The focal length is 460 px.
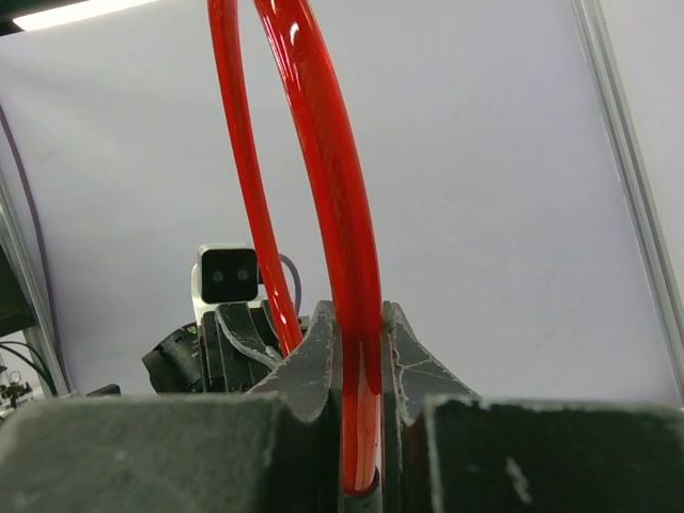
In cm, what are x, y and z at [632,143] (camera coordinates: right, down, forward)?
(50.5, -19.6, 76.8)

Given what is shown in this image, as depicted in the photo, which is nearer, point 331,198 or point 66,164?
point 331,198

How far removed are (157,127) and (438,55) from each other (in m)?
0.485

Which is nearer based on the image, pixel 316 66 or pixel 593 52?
pixel 316 66

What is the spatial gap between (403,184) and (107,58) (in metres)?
0.526

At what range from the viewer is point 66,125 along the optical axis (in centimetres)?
77.4

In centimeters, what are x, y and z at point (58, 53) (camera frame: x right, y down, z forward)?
(-45.7, -32.7, 77.1)

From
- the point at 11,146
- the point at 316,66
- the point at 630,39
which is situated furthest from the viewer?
the point at 11,146

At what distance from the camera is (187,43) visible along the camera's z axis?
77.4cm

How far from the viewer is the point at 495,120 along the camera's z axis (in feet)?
2.567

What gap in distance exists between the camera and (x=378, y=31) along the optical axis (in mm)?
774

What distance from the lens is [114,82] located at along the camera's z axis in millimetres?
774

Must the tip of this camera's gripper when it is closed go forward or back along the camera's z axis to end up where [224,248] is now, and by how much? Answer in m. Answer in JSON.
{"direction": "forward", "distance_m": 0.194}

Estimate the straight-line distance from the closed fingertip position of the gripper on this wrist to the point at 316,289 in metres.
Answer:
0.636

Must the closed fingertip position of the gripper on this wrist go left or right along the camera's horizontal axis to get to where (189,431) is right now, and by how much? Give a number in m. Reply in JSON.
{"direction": "left", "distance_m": 0.019}

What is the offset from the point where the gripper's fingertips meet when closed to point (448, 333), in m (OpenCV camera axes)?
(0.177, 0.117, 0.640)

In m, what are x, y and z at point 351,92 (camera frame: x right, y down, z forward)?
(0.017, -0.275, 0.775)

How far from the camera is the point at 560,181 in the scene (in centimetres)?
78.8

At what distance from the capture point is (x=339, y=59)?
2.536ft

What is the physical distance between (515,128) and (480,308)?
0.318 meters

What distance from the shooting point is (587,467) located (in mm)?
30

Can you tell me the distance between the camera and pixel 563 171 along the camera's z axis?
31.01 inches

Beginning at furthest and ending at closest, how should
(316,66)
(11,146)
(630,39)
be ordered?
(11,146) > (630,39) > (316,66)

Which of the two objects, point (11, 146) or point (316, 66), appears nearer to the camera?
point (316, 66)

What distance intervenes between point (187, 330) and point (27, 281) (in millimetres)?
510

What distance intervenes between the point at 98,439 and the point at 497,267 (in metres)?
0.809

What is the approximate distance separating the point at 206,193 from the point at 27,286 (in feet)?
1.005
